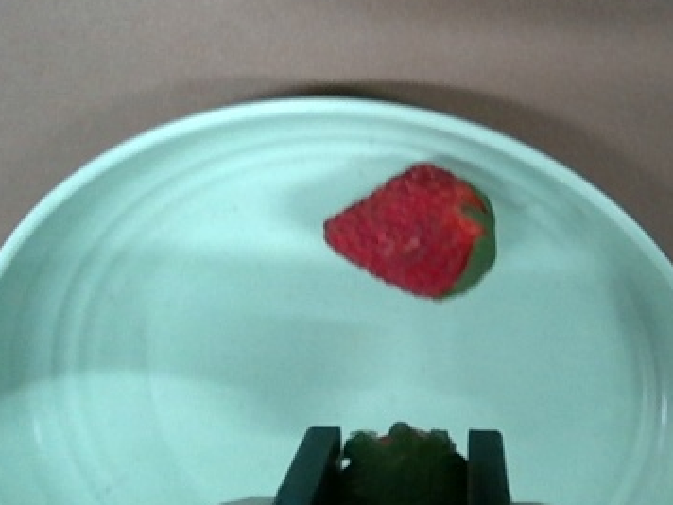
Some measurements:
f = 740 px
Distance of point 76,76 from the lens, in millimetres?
Roughly 188 millimetres.
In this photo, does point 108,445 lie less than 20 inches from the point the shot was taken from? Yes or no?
Yes.
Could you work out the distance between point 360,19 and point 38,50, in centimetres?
Best guess: 7.8 centimetres.
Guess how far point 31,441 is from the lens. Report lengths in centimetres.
21.7 centimetres, roughly.
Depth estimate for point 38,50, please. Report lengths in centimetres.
Roughly 18.7 centimetres.
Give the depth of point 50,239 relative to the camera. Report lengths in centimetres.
I'd estimate 18.5 centimetres.
